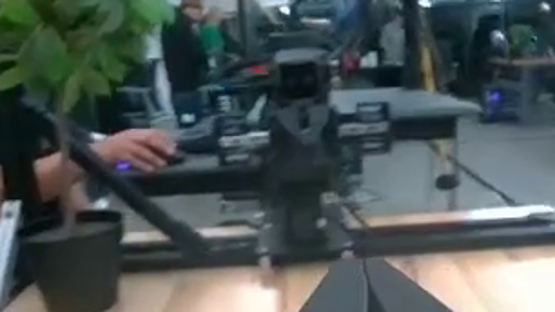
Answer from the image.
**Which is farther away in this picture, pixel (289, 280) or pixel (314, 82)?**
pixel (289, 280)

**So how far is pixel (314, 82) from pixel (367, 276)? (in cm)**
53.0 cm

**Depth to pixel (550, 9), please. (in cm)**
496.8 cm

